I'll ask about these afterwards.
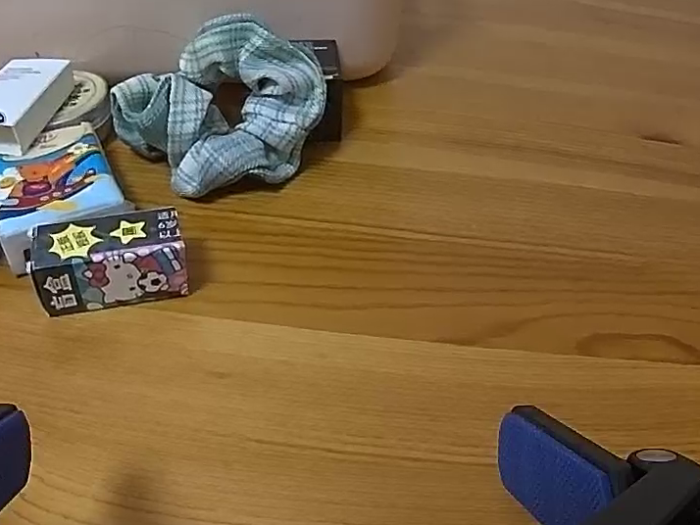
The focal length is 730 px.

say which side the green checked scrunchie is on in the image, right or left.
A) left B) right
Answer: A)
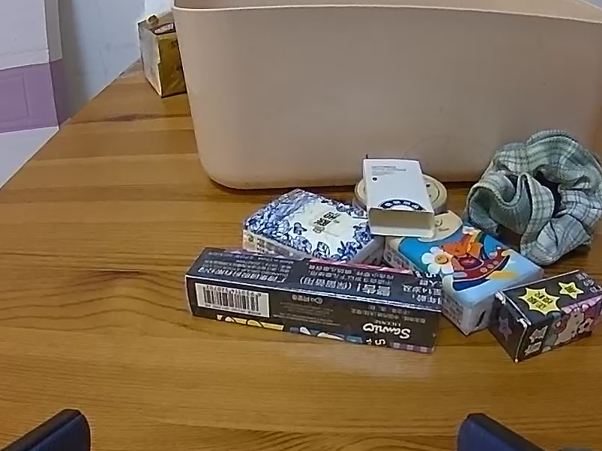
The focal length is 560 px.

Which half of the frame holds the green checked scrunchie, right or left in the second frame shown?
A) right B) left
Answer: A)
